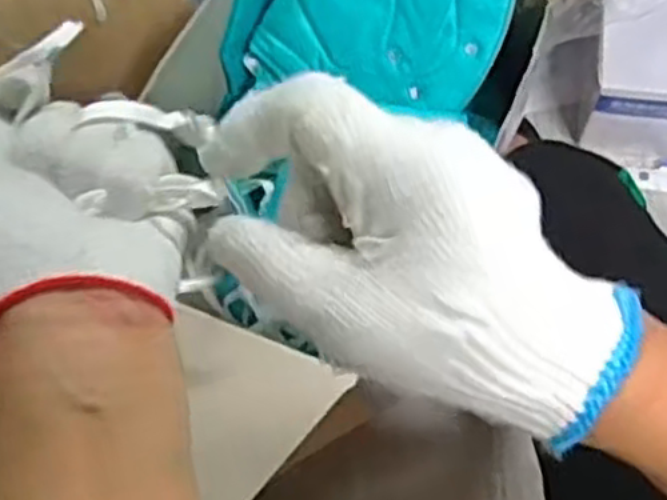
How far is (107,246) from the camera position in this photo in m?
0.315

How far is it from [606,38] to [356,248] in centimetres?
73.6

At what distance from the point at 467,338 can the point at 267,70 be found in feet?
1.273

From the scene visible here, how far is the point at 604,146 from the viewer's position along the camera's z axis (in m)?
1.089

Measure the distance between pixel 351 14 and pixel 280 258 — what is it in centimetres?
32.3

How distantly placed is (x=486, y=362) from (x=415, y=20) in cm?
33.7

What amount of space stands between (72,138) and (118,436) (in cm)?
11.1

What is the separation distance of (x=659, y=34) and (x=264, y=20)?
514 mm

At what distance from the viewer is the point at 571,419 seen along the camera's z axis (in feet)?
0.960

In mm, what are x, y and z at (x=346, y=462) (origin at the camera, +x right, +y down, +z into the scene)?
(17, 221, 1000)

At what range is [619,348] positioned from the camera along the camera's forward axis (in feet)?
0.958

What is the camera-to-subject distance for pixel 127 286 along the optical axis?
0.308m

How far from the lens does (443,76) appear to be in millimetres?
582

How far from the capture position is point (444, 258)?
0.283 meters

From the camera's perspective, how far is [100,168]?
332 millimetres

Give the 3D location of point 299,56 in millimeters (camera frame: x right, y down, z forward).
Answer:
(-22, -131, 609)

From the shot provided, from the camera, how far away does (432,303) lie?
28.5 centimetres

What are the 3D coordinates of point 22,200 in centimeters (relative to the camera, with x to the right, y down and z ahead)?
(-10.2, -1.7, 31.3)
